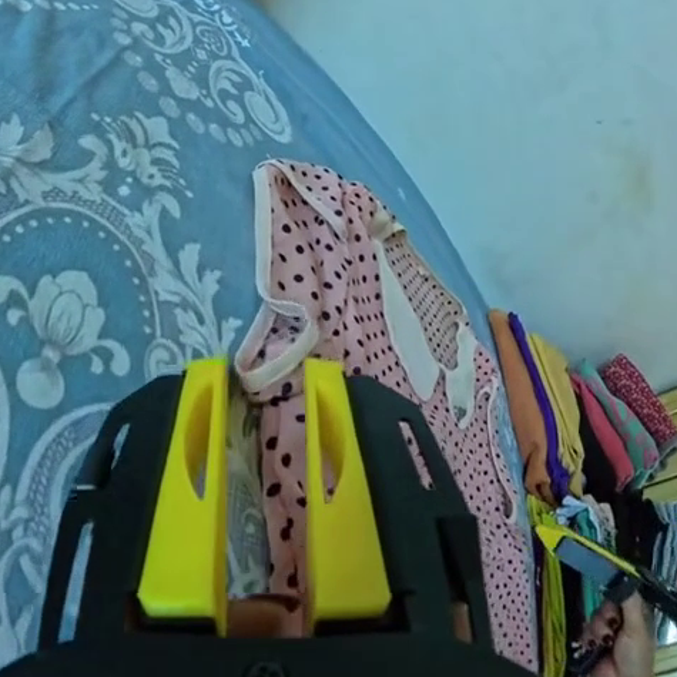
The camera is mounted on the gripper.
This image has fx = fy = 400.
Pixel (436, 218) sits 1.155 m from the camera.
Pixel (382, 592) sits 0.062 m from the camera.
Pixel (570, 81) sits 0.868 m from the camera.
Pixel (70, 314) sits 0.190 m from the camera.
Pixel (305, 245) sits 0.402 m from the camera.
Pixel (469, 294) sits 1.184 m from the camera.
